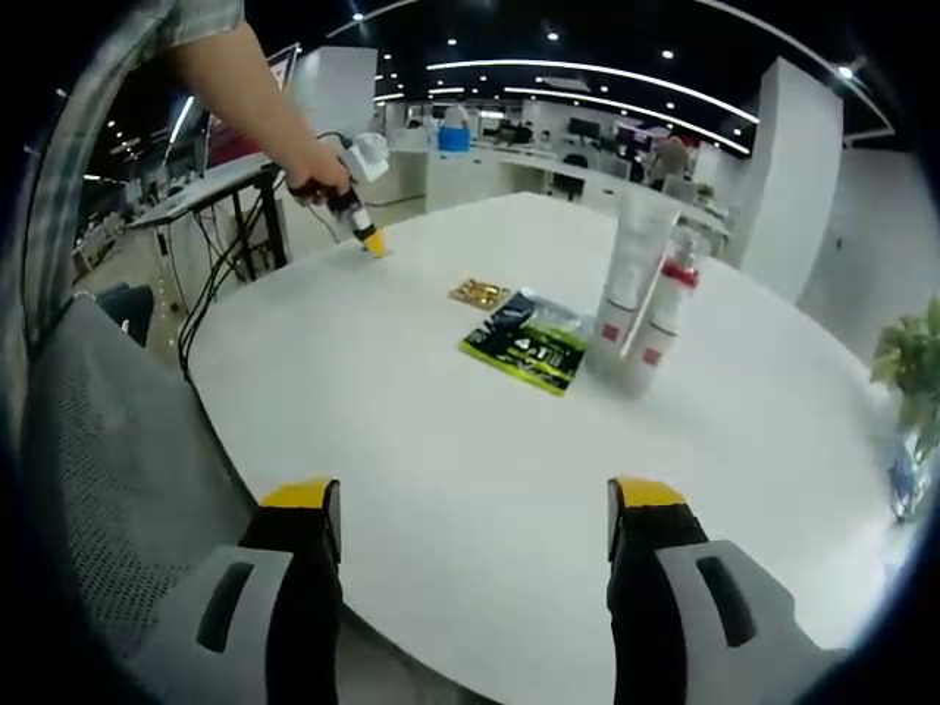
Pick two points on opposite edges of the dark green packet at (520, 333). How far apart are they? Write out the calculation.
Physical size ≈ 12.2 cm
Edge pixels: (487, 318), (582, 361)
Size in the image = √((582 − 487)² + (361 − 318)²) = 104 px
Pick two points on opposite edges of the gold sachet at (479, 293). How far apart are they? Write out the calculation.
Physical size ≈ 6.7 cm
Edge pixels: (456, 286), (501, 301)
Size in the image = √((501 − 456)² + (301 − 286)²) = 47 px
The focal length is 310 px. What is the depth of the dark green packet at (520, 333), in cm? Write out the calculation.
Depth = focal length × physical size ÷ size in the image = 310 × 12.2 ÷ 104 = 36.4 cm
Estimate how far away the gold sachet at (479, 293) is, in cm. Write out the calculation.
Depth = focal length × physical size ÷ size in the image = 310 × 6.7 ÷ 47 = 44.2 cm
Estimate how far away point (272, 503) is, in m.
0.079
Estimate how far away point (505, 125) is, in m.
4.722
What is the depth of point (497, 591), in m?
0.150
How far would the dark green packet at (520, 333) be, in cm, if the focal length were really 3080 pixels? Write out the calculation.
Depth = focal length × physical size ÷ size in the image = 3080 × 12.2 ÷ 104 = 361.3 cm
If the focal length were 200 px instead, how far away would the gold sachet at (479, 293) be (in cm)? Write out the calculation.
Depth = focal length × physical size ÷ size in the image = 200 × 6.7 ÷ 47 = 28.5 cm
